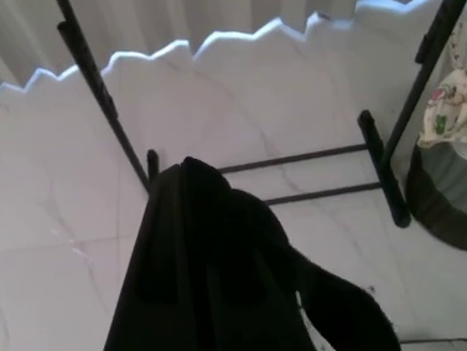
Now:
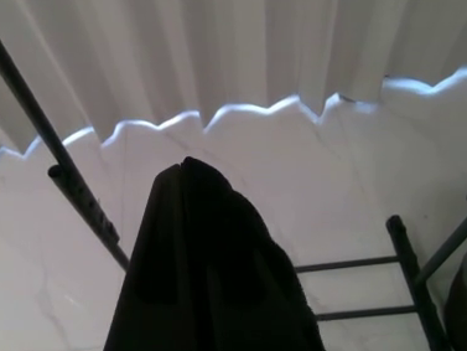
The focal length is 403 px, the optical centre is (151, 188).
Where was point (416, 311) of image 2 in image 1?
[381, 187]
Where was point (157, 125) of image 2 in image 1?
[149, 56]
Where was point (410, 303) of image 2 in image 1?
[376, 180]
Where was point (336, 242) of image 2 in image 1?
[313, 138]
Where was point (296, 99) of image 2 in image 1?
[279, 23]
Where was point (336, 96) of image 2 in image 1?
[315, 14]
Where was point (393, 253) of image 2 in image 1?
[362, 142]
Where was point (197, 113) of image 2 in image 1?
[186, 42]
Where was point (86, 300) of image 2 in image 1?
[89, 202]
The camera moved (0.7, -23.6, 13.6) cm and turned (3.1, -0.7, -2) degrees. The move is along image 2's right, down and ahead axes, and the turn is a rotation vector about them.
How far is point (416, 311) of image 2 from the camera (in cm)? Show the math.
Same point in image 1: (381, 187)
Lens distortion: small
Corrected for the turn = (381, 187) rotated by (-3.1, 0.7, 2) degrees = (388, 217)
Disparity in y = 217 - 311 = -94 px
Pixels from centre = 217 - 188 = 29 px
Depth = (focal length * move down - pixels from centre * move ahead) / disparity = (403 * (-23.6) - 29 * 13.6) / (-94) = (-9510.8 - 394.4) / (-94) = -9905.2 / (-94) = 105.4 cm
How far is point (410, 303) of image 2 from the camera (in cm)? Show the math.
Same point in image 1: (376, 180)
Lens distortion: small
Corrected for the turn = (376, 180) rotated by (-3.1, 0.7, 2) degrees = (382, 210)
Disparity in y = 210 - 303 = -93 px
Pixels from centre = 210 - 188 = 22 px
Depth = (focal length * move down - pixels from centre * move ahead) / disparity = (403 * (-23.6) - 22 * 13.6) / (-93) = (-9510.8 - 299.2) / (-93) = -9810 / (-93) = 105.5 cm
